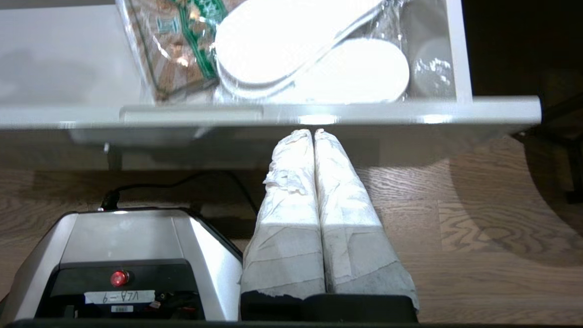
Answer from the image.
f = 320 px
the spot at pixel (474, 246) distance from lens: 82.0 cm
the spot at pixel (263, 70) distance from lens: 41.6 cm
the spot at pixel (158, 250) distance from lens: 58.4 cm
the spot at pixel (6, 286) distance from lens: 83.1 cm
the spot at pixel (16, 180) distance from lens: 88.3 cm
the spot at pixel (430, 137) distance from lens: 29.8 cm
